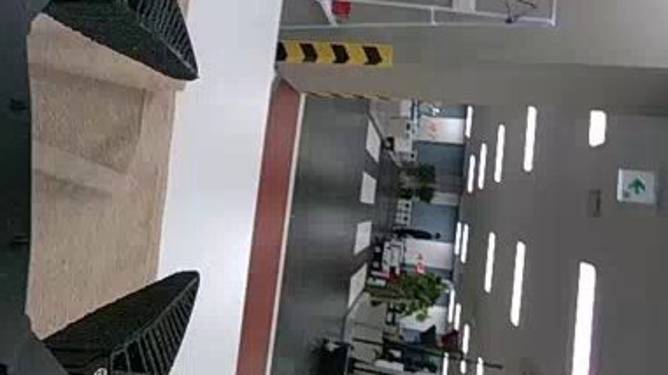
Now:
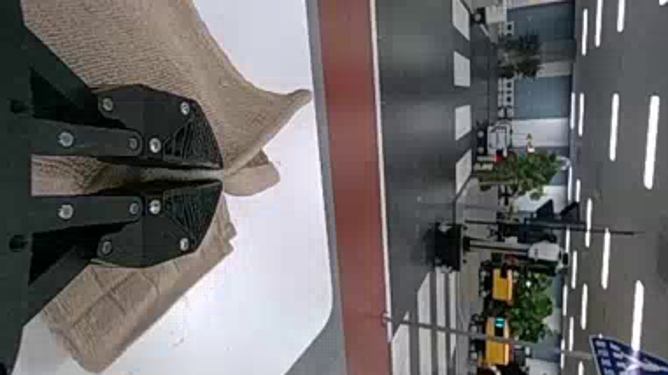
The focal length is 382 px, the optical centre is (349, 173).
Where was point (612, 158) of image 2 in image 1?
[487, 290]
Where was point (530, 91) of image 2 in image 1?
[424, 215]
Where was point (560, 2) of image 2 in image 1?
[454, 144]
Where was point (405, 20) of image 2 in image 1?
[326, 140]
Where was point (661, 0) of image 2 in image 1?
[526, 168]
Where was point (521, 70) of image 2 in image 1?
[418, 195]
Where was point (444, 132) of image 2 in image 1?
[345, 244]
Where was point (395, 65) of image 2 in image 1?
[310, 176]
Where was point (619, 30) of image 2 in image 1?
[497, 181]
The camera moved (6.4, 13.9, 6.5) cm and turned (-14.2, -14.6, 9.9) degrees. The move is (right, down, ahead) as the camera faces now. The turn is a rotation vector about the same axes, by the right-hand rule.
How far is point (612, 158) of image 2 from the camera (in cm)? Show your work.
In image 1: (487, 290)
Lens distortion: small
Without the rotation = (487, 290) rotated by (14.2, 14.6, -9.9) degrees = (615, 164)
Disparity in y = 164 - 158 = 6 px, too small to triangulate
Depth by eye ≈ 725.3 cm
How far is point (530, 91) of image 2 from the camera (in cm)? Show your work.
In image 1: (424, 215)
Lens distortion: small
Without the rotation = (424, 215) rotated by (14.2, 14.6, -9.9) degrees = (532, 95)
Disparity in y = 95 - 91 = 4 px, too small to triangulate
Depth by eye ≈ 1353.0 cm
